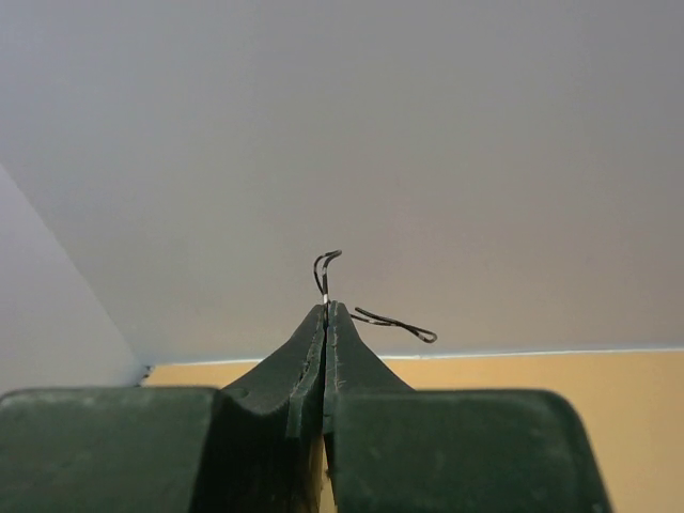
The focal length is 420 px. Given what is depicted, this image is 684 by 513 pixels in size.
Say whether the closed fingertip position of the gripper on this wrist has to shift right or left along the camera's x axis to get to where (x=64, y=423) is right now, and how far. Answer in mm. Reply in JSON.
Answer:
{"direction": "left", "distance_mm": 16}

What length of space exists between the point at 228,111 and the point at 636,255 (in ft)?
1.925

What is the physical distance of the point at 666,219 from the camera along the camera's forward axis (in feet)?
1.736

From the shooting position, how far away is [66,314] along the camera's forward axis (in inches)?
30.77

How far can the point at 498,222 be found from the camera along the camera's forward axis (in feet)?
1.910

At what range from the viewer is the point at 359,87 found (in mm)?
518

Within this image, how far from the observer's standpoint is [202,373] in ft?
2.833

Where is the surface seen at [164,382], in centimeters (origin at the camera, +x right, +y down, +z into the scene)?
(-37.3, 25.4, 87.1)

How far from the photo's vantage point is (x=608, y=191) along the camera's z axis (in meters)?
0.525

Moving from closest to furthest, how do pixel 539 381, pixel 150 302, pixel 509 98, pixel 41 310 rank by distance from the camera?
pixel 509 98 → pixel 539 381 → pixel 41 310 → pixel 150 302

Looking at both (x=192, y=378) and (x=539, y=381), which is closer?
(x=539, y=381)

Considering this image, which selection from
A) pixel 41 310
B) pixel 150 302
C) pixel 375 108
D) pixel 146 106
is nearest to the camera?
pixel 375 108

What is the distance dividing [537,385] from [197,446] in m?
0.695

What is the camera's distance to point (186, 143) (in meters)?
0.616

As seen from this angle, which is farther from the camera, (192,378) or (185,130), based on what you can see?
(192,378)

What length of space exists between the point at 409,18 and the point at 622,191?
33.5cm

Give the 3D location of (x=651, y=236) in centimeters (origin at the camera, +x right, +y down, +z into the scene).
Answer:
(40.2, -3.0, 54.6)

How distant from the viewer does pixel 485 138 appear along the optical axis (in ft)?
1.712

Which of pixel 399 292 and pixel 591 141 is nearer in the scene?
pixel 591 141

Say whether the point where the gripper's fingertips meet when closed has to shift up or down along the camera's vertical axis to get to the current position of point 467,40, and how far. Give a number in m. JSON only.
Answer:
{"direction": "up", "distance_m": 0.262}

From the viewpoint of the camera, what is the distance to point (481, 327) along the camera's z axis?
69.0 cm

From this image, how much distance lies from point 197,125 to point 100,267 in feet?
1.299

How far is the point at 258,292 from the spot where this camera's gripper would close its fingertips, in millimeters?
626

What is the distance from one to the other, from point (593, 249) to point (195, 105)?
0.581 meters

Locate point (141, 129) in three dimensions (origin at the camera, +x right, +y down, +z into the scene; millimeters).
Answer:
(-298, -191, 617)

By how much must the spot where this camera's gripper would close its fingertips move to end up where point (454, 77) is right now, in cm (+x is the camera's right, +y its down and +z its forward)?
(13.4, -23.1, 34.0)

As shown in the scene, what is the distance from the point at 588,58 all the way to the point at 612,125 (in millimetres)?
85
